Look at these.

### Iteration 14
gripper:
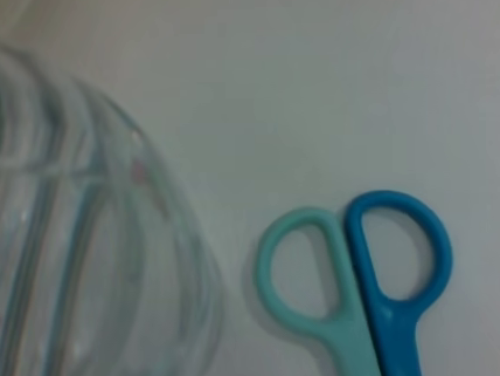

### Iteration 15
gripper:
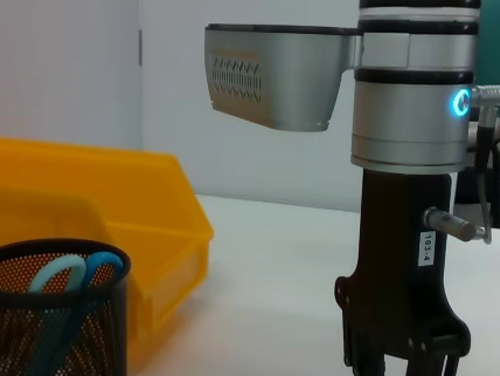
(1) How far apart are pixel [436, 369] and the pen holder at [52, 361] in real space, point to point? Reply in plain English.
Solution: A string stretched from pixel [436, 369] to the pen holder at [52, 361] would measure 18.4 cm.
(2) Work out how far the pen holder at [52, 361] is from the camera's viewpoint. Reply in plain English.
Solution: In this image, the depth of the pen holder at [52, 361] is roughly 34.7 cm.
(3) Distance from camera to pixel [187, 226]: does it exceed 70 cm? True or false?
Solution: false
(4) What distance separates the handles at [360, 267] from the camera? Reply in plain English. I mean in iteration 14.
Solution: The image puts the handles at [360, 267] at a depth of 19.1 cm.
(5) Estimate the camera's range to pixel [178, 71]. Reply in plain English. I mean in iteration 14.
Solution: The depth of pixel [178, 71] is 21.1 cm.
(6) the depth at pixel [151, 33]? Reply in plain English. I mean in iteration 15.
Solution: Along the camera's viewing axis, pixel [151, 33] is 88.5 cm out.
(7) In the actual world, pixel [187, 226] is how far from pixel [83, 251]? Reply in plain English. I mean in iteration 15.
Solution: Pixel [187, 226] and pixel [83, 251] sit about 16.4 cm from each other.
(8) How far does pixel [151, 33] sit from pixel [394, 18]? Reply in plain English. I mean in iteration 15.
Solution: In the real scene, pixel [394, 18] and pixel [151, 33] are separated by 62.2 cm, point to point.
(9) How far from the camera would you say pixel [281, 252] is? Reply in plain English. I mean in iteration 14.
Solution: The estimated depth of pixel [281, 252] from the camera is 20.0 cm.
